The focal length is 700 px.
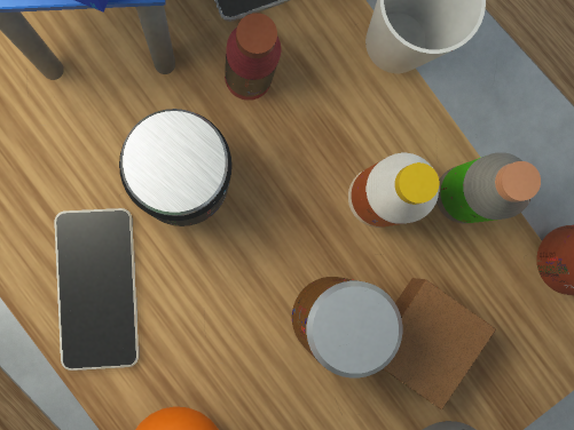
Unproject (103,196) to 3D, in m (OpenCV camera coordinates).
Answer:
(-0.165, -0.017, 0.625)

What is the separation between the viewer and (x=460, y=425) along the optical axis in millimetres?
623

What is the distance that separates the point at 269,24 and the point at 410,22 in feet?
0.63

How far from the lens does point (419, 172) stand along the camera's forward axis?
522mm

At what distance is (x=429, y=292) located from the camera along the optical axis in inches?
23.82

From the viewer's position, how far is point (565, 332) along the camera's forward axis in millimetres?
662

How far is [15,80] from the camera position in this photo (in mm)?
623

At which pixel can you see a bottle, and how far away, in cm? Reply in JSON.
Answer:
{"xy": [487, 189], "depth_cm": 55.8}

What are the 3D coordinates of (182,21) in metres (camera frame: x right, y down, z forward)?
(-0.095, -0.176, 0.641)

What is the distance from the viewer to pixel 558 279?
0.62 meters

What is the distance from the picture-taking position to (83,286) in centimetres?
61.1

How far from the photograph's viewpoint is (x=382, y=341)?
0.53 metres
